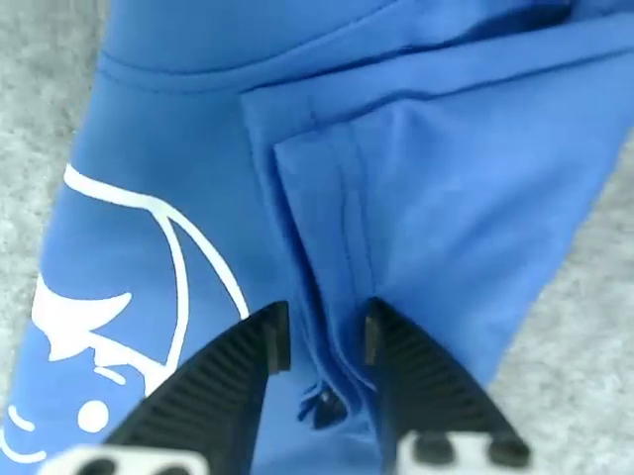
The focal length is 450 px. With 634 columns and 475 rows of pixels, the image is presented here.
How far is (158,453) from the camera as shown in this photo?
7.4 cm

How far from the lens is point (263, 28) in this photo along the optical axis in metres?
0.11

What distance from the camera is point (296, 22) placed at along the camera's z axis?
4.33 inches

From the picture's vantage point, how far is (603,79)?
10.6 cm

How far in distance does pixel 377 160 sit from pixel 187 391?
0.238ft

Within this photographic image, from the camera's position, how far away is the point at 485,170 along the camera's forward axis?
0.12 m

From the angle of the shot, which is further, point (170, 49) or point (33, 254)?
point (33, 254)

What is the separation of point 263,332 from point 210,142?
52 mm

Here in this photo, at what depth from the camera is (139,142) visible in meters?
0.12

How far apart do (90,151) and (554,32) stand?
4.70 inches

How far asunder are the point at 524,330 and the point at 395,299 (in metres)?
0.05

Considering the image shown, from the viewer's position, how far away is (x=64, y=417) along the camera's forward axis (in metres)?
0.15

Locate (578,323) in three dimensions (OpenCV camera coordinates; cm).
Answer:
(8.3, 2.7, 14.2)

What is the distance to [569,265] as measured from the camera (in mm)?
136

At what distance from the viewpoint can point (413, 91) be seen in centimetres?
11.3

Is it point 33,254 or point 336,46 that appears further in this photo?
point 33,254

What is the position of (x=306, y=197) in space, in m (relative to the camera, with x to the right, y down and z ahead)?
(-0.002, -0.011, 0.121)

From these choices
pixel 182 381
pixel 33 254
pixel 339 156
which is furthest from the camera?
pixel 33 254

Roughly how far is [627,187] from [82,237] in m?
0.16

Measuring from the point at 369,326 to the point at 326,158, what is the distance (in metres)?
0.05

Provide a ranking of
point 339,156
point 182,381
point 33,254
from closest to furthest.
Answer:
point 182,381 → point 339,156 → point 33,254

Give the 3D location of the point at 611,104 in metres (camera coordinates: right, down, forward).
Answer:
(0.071, -0.032, 0.107)
